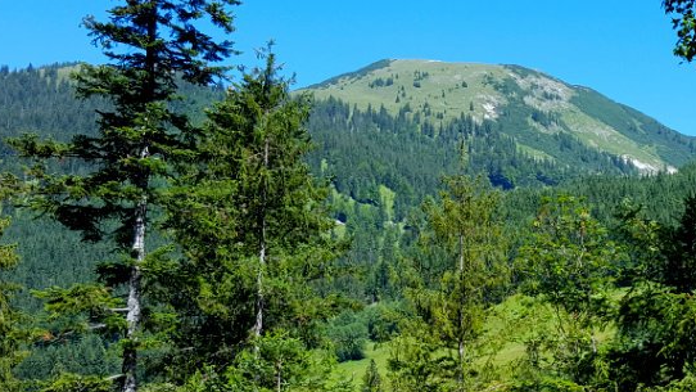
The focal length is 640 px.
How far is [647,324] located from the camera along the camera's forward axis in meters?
7.53

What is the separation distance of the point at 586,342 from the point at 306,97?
11.0 meters

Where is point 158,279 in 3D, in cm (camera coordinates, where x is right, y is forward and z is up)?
(-430, 1566, -192)

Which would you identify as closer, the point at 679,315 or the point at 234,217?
the point at 679,315

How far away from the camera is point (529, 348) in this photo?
54.5 feet

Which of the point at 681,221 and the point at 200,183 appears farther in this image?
the point at 200,183

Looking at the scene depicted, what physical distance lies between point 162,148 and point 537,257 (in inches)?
360

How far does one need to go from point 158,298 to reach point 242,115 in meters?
5.65

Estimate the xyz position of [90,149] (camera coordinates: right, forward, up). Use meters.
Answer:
(-5.79, 15.54, 1.08)

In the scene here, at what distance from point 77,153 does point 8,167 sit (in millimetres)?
2511

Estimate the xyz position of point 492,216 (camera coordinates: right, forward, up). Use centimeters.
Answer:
(448, 1929, -62)

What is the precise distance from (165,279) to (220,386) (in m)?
2.80

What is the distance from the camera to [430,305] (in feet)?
64.2

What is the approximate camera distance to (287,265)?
1666 cm

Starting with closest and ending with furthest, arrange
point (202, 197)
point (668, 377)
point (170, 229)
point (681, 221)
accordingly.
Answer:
1. point (668, 377)
2. point (681, 221)
3. point (202, 197)
4. point (170, 229)

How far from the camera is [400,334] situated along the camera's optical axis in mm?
20120

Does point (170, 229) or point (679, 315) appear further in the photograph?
point (170, 229)

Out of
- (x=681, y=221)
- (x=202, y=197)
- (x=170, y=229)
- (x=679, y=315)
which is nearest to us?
(x=679, y=315)

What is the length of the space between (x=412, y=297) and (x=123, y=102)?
390 inches

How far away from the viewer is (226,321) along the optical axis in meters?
18.2

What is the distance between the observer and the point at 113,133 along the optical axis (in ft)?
50.3

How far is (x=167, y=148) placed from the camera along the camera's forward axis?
1575 centimetres

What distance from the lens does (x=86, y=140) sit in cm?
1539
